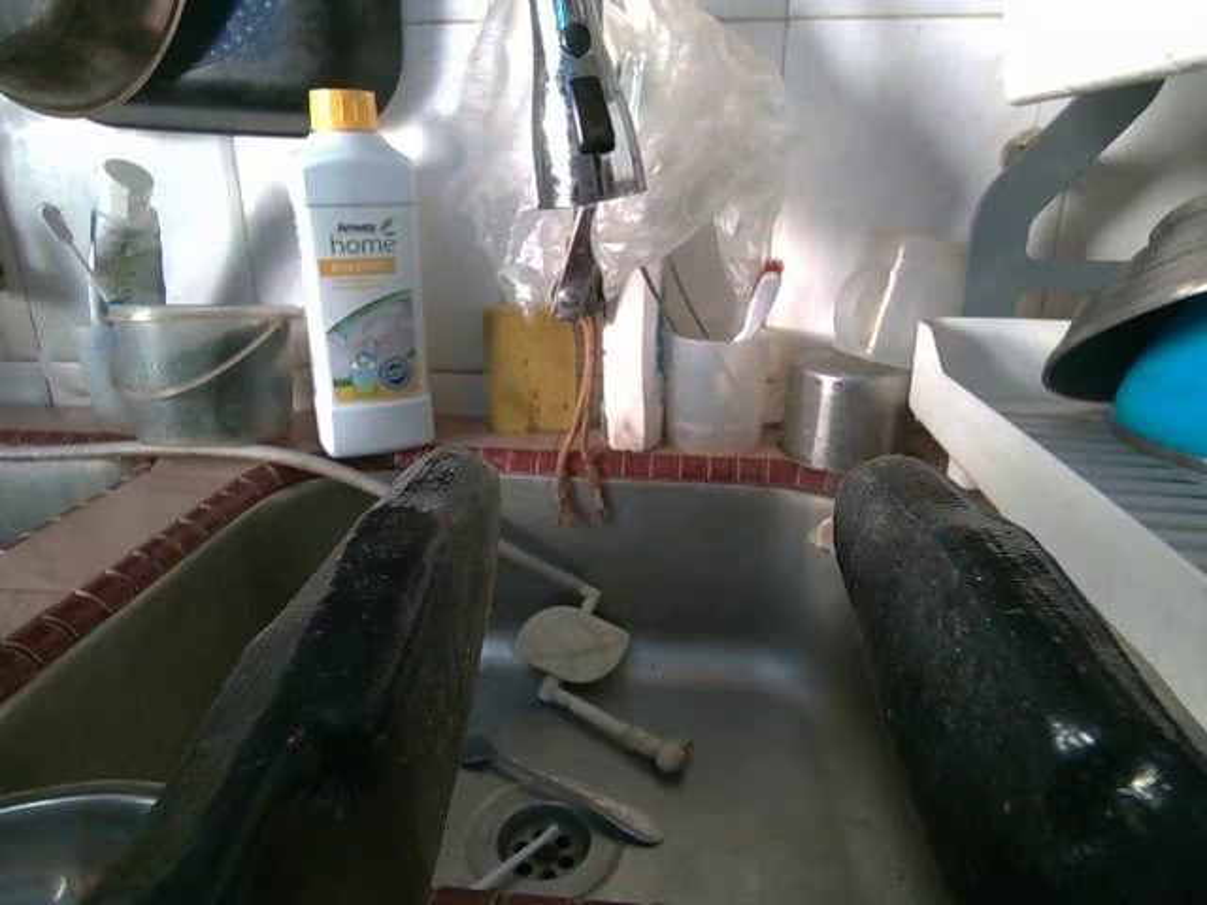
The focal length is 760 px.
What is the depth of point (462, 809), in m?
0.436
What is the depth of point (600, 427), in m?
0.540
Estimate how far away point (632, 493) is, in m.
0.521
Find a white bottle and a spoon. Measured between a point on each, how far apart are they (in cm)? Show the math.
White bottle: at (349, 180), depth ≈ 46.1 cm
Spoon: at (479, 753), depth ≈ 47.2 cm
Gap across the image ≈ 36.3 cm
Depth gap = 47.2 − 46.1 = 1.1 cm
Straight-line distance = √(gap across the image² + depth gap²) = √(36.3² + 1.1²) = 36.3 cm
